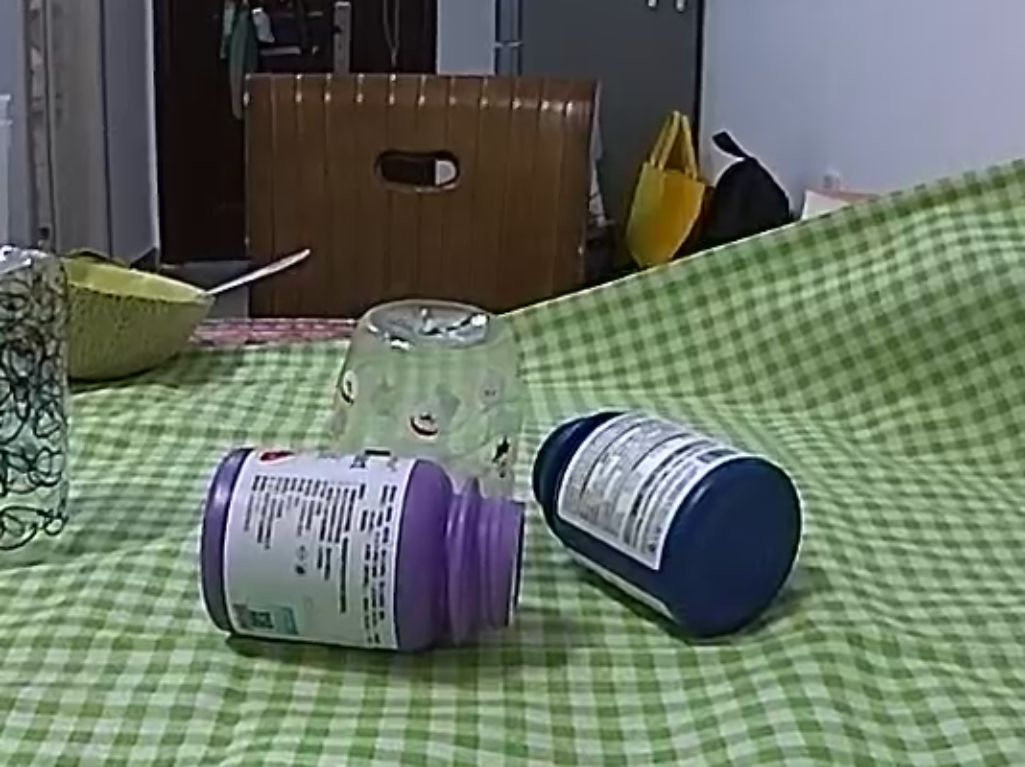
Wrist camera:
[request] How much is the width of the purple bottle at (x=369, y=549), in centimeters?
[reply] 6.2 centimeters
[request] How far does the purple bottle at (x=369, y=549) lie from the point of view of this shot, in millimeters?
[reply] 359 millimeters
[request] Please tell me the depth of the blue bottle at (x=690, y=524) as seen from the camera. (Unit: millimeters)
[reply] 376 millimeters
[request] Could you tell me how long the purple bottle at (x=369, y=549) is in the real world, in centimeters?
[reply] 9.9 centimeters
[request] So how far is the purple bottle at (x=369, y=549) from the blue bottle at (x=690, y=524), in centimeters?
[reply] 10.5 centimeters
